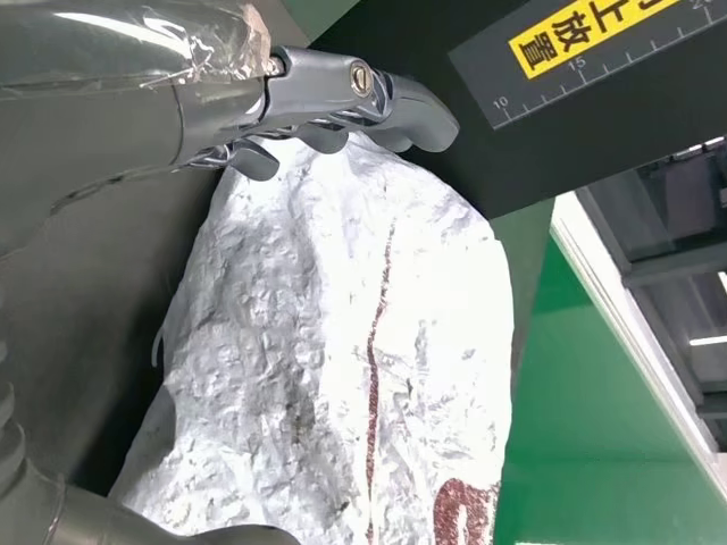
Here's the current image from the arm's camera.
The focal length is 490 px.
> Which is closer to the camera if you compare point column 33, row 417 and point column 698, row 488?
point column 33, row 417
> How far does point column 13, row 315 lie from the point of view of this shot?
0.15 metres
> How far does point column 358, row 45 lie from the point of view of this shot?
0.25 metres
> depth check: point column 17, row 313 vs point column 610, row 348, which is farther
point column 610, row 348
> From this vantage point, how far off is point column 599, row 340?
0.86 metres
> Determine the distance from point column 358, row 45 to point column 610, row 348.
0.78 metres
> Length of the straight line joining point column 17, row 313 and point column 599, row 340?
0.88 metres
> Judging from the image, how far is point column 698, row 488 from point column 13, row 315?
1.08 metres
